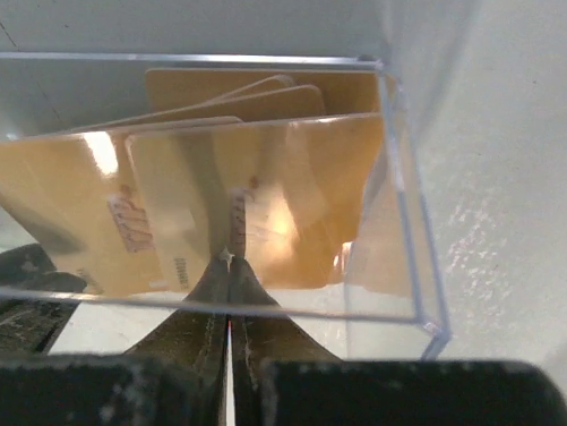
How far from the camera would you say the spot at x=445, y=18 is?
0.101 metres
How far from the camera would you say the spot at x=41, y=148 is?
0.110 metres
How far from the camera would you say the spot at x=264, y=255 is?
0.138 metres
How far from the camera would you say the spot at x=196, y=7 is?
0.100 metres
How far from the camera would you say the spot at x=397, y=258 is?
0.157 metres
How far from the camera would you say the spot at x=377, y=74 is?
0.109 metres
